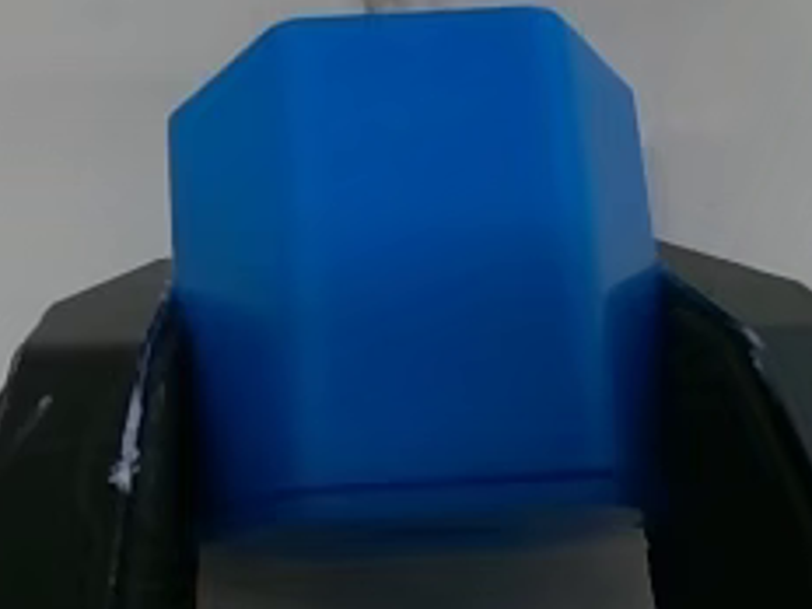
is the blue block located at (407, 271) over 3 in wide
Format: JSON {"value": false}
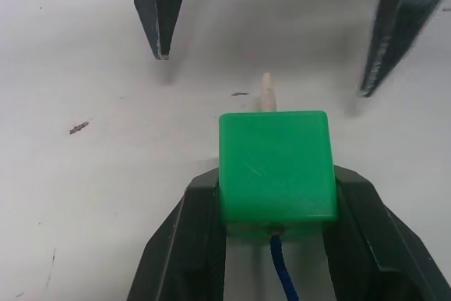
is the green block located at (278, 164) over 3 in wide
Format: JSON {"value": false}
